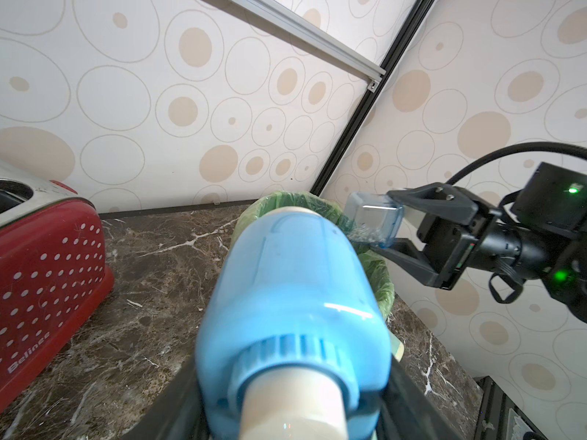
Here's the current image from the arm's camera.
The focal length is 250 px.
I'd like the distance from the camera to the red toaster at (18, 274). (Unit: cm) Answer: about 21.5 centimeters
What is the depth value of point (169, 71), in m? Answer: about 0.430 meters
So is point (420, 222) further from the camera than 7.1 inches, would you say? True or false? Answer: true
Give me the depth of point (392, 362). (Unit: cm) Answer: about 7.9 centimeters
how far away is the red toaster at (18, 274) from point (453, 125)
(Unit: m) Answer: about 0.845 meters
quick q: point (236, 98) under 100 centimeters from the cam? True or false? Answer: true
